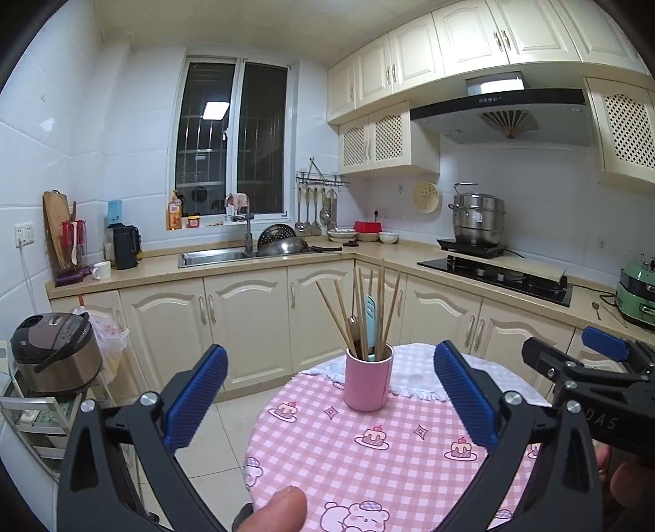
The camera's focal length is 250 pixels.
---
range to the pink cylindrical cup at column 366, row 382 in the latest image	381 millimeters
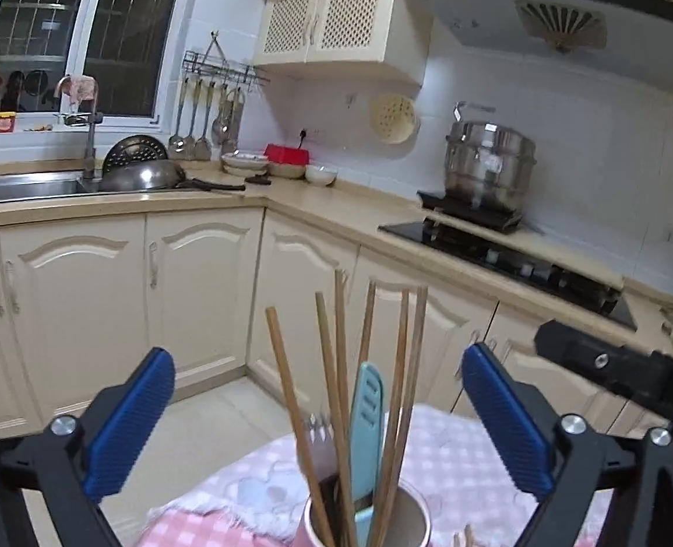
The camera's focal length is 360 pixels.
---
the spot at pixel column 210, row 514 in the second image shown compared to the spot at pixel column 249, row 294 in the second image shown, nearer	the spot at pixel column 210, row 514 in the second image shown
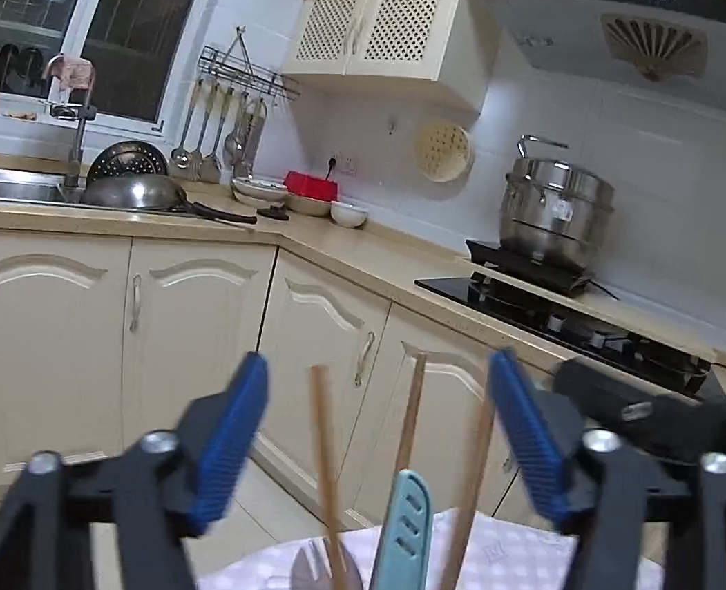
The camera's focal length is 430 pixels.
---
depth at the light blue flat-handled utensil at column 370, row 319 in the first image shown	449 millimeters
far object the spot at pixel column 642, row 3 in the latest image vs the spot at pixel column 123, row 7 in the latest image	the spot at pixel column 123, row 7 in the latest image
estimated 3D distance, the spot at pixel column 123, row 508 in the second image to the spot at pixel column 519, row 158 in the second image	1527 millimeters
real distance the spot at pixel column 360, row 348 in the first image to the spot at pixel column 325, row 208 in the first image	1662 millimeters
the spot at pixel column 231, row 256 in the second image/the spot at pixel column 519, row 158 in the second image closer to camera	the spot at pixel column 519, row 158 in the second image
